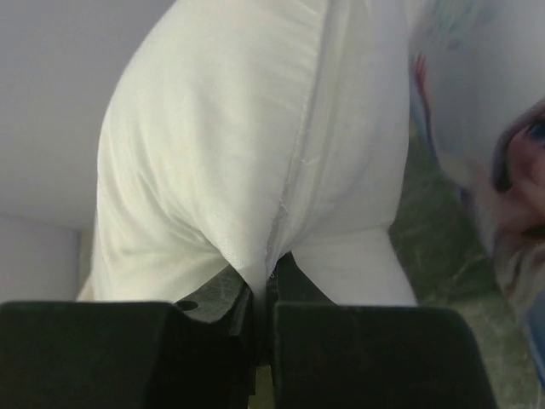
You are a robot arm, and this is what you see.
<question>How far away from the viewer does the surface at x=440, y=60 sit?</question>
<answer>24.8 centimeters.</answer>
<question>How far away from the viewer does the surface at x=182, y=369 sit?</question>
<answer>3.8 centimeters.</answer>
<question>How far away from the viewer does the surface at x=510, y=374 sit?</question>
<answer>33.4 centimeters.</answer>
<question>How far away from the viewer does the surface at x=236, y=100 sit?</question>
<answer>13.9 centimeters.</answer>
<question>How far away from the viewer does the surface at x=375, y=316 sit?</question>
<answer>3.3 centimeters.</answer>
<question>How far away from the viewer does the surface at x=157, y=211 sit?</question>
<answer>15.0 centimeters.</answer>
